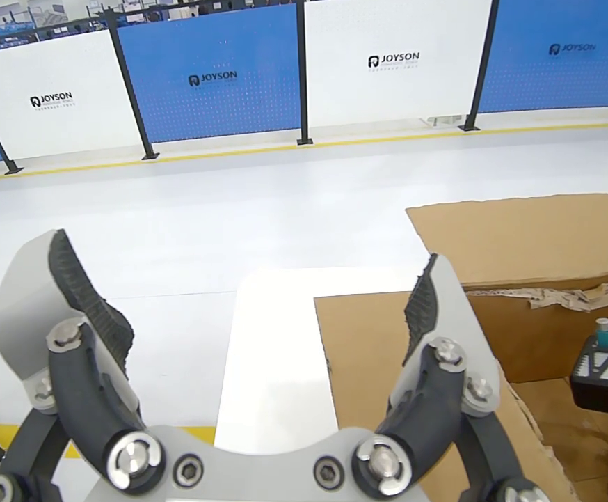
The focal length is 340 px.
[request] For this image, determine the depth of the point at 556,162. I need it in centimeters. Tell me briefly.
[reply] The camera is 256 cm from the point at 556,162.
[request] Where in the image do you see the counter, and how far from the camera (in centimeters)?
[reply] 275,352, 46 cm
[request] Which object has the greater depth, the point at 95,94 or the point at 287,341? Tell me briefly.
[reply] Looks like the point at 95,94.
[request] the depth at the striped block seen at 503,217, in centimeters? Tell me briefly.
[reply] I can't find the striped block in this picture.
